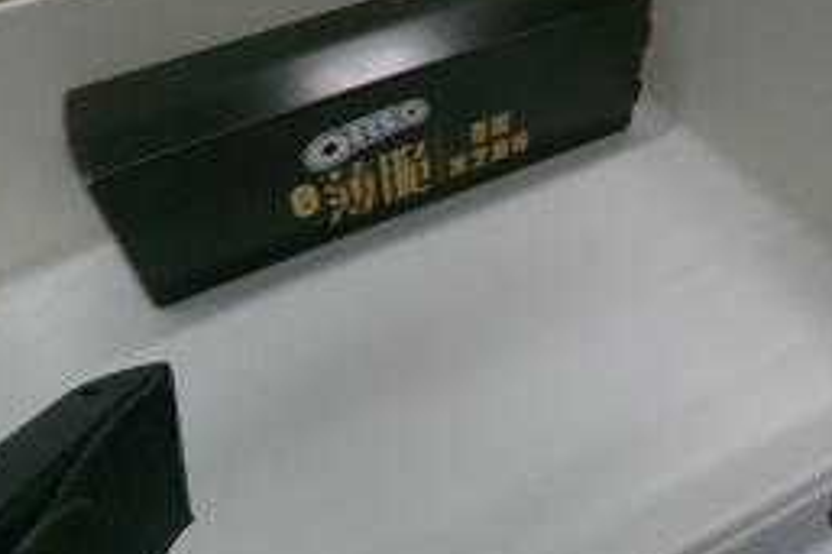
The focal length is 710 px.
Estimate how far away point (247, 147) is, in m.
0.204
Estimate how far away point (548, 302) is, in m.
0.219
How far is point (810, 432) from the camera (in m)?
0.186
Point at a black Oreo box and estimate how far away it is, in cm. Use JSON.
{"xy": [286, 137], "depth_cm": 20.7}
